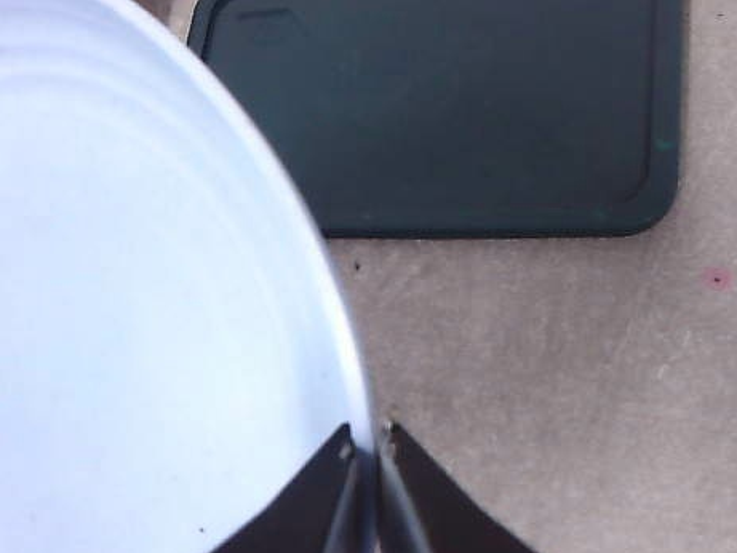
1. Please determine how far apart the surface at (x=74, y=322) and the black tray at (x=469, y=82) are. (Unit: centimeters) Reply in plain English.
About 24.8cm apart.
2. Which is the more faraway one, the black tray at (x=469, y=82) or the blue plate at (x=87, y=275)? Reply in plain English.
the black tray
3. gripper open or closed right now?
It looks closed, with the tips together at the rim.
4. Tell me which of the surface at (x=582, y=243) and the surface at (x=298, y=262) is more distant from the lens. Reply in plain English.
The surface at (x=582, y=243) is deeper.
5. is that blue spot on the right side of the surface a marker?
The spot there is pink, not blue.
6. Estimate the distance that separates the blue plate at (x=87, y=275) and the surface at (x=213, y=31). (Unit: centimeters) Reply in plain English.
Somewhere around 30.0cm.
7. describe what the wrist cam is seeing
A large pale, round dish-like item fills the left side, with the gripper fingertips at its rim near the bottom. Behind it is a dark green tray or lid with rounded corners, lying on a beige-grey surface with a few small marks.
